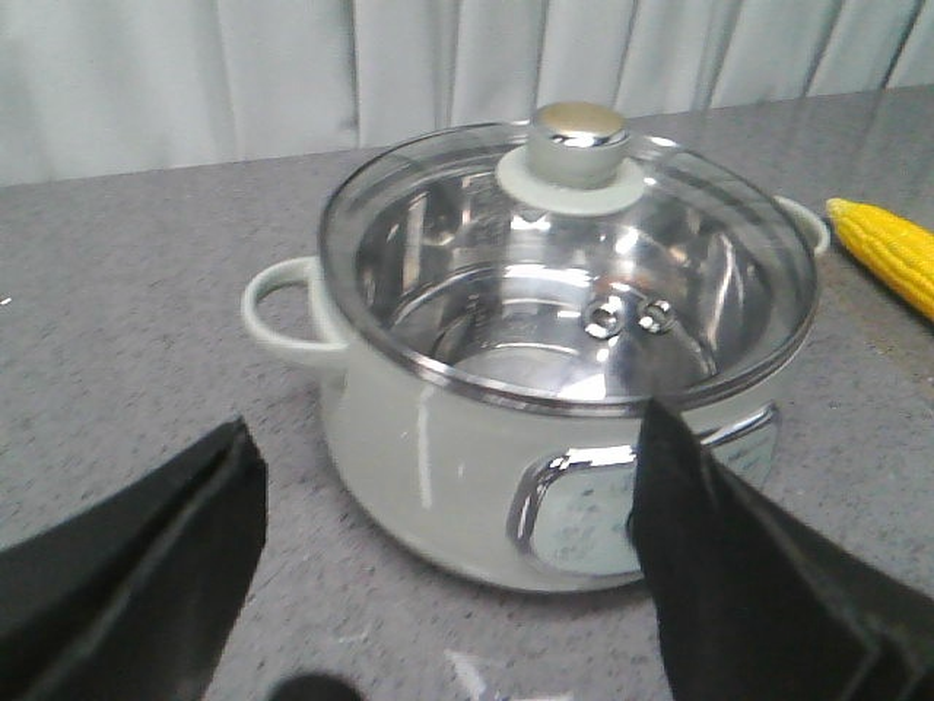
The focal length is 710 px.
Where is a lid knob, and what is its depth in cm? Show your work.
Location: (575, 138)
Opposite edges: (530, 137), (624, 152)
Size in the image = sqrt((624 - 530)**2 + (152 - 137)**2) = 95 px
Physical size ~ 4.1 cm
Distance = focal length * physical size / size in the image = 710 * 4.1 / 95 = 30.6 cm
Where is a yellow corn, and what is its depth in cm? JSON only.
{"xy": [890, 244], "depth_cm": 54.1}
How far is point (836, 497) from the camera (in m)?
0.400
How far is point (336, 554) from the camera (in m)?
0.363
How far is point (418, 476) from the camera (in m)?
0.304
